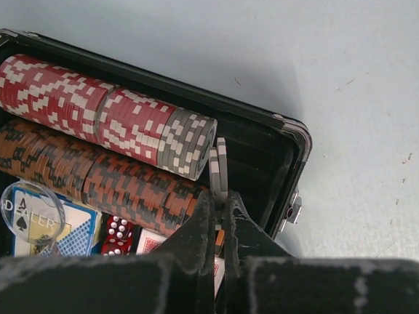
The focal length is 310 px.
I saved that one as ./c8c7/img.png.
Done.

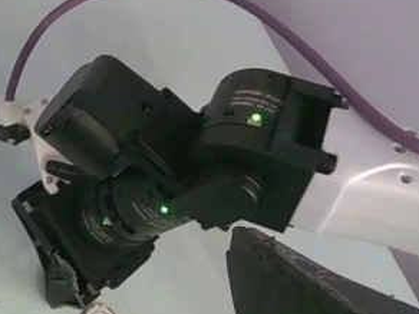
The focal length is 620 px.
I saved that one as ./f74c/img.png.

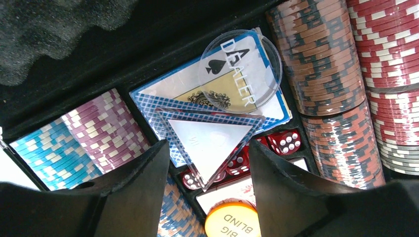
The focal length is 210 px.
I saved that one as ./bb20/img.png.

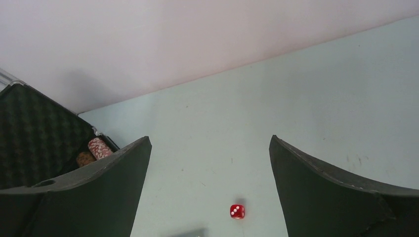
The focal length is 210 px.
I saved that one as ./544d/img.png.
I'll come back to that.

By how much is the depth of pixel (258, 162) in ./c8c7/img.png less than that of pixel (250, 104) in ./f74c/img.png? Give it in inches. 7 in
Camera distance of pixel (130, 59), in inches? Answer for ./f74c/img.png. roughly 29 in
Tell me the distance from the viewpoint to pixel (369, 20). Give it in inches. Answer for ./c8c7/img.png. roughly 7 in
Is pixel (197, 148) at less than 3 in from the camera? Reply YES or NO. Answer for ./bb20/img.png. NO
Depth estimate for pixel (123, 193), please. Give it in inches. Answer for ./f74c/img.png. roughly 16 in
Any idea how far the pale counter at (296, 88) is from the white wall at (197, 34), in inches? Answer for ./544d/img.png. roughly 9 in
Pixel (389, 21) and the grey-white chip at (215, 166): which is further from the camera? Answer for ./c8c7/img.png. pixel (389, 21)
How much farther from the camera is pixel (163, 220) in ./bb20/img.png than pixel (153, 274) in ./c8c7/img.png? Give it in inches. 5 in
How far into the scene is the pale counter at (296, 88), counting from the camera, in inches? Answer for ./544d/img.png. roughly 16 in
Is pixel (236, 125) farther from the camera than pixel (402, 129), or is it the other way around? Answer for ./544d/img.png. pixel (236, 125)
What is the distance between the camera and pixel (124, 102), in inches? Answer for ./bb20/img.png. roughly 6 in
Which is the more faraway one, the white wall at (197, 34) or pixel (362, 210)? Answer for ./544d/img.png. the white wall at (197, 34)
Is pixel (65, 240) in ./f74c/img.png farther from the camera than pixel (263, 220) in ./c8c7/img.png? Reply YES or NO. YES
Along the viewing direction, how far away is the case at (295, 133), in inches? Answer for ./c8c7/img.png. roughly 7 in
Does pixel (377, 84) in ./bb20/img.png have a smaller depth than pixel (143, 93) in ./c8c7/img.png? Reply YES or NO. YES
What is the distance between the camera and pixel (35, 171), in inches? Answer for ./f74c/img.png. roughly 23 in
